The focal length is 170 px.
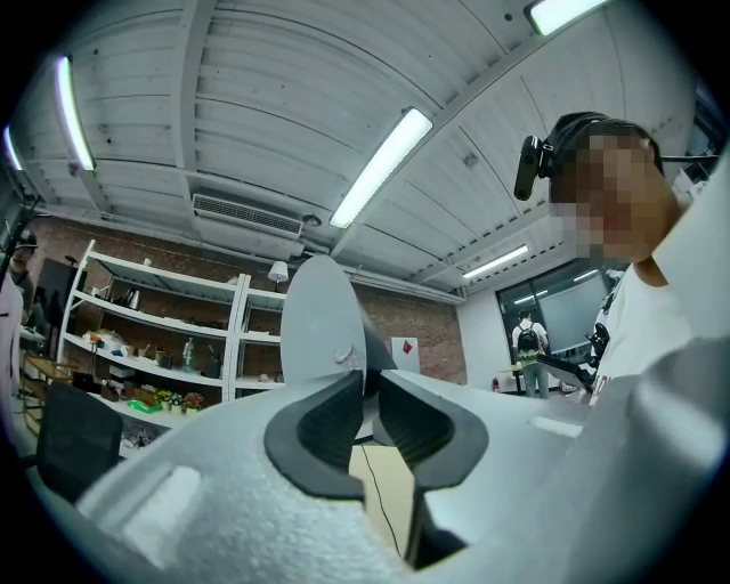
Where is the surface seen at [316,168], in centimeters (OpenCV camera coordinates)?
(-45.2, -112.4, 137.0)

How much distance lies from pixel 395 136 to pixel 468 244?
2.165m

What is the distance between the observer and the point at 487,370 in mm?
3343

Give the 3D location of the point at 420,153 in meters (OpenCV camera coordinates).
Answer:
(0.413, -1.024, 1.062)

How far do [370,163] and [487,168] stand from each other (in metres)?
1.231

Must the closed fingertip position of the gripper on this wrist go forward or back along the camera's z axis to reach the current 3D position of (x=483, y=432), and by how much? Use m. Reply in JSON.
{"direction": "back", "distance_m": 0.057}

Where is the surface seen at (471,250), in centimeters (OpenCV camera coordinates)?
(167.4, -61.5, 242.5)

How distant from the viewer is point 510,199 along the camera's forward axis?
5.118ft

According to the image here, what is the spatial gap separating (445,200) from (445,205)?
0.088m

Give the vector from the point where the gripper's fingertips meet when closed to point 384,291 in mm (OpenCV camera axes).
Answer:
(353, -14, 3039)

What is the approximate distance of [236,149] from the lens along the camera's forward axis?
1054mm

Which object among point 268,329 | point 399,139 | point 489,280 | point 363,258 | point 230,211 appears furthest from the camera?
point 489,280

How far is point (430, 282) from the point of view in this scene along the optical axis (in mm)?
3750

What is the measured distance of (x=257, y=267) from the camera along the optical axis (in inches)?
82.07

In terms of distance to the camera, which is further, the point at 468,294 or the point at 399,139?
the point at 468,294

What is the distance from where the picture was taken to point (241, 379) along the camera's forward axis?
1.260 m

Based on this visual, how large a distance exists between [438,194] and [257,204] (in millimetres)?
2035

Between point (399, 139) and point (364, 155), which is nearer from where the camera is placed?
point (399, 139)

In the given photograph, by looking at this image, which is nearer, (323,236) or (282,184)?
(282,184)

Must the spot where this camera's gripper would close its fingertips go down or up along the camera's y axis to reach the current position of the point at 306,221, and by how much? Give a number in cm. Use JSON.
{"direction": "up", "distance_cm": 68.9}

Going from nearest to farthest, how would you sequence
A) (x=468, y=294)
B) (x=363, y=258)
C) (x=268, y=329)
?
1. (x=268, y=329)
2. (x=363, y=258)
3. (x=468, y=294)

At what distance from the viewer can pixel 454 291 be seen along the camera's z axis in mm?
4223

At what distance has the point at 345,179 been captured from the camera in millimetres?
1503

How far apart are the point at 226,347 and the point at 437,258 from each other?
10.207ft

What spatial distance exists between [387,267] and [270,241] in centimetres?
199.7

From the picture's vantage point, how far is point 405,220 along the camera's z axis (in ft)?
6.669

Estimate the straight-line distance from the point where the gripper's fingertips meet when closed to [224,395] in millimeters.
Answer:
1619
